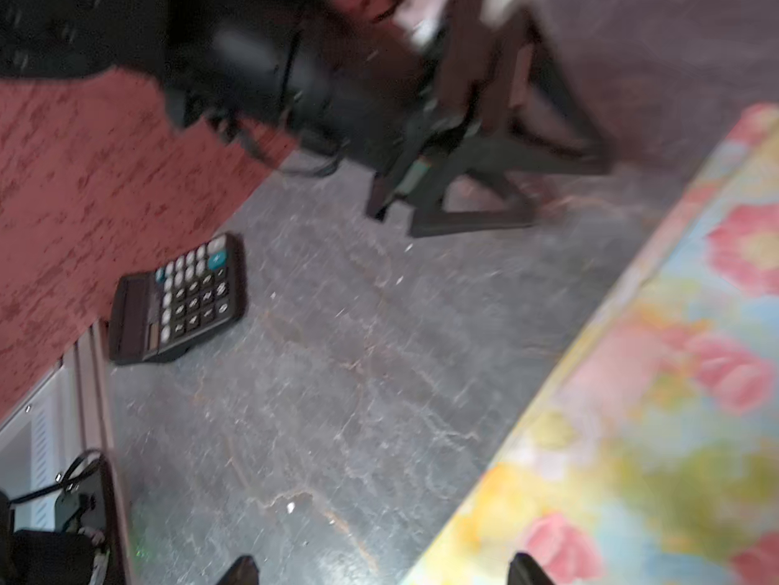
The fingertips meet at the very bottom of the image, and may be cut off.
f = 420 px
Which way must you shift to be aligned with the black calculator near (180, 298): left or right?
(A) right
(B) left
B
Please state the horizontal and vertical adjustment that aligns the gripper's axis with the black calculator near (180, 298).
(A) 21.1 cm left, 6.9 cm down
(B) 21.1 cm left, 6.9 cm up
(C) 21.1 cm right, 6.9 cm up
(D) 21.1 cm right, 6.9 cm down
A
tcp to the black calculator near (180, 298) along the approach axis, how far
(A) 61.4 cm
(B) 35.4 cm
B
